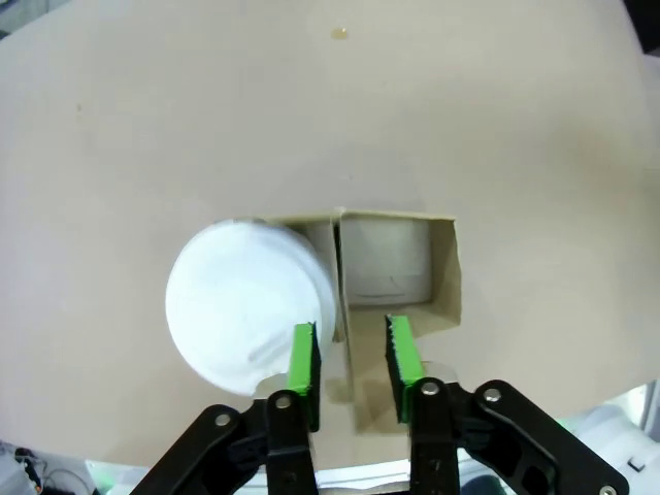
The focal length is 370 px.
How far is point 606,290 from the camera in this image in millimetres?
359

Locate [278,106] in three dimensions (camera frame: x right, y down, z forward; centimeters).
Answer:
(-4.9, -14.2, 34.2)

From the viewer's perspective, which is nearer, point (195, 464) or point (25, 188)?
point (195, 464)

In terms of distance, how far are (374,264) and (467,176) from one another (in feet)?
0.420

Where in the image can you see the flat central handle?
(345, 356)

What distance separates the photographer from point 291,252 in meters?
0.172

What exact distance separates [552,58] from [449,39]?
13.3cm

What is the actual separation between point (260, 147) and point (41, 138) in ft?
0.926

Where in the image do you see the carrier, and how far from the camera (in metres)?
(446, 276), 0.338 metres

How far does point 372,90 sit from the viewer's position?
0.342m

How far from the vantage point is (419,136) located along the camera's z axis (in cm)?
34.6

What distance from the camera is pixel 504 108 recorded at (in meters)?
0.344

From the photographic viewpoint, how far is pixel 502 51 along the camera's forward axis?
339 mm

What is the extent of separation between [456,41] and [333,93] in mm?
148

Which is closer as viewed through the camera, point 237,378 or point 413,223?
point 237,378

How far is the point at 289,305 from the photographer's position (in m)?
0.173

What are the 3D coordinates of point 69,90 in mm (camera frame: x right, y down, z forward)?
(-307, -192, 336)

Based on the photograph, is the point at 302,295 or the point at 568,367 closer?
the point at 302,295

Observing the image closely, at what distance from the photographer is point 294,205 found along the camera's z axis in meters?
0.350

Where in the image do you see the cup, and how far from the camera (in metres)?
[245,303], 0.174 metres
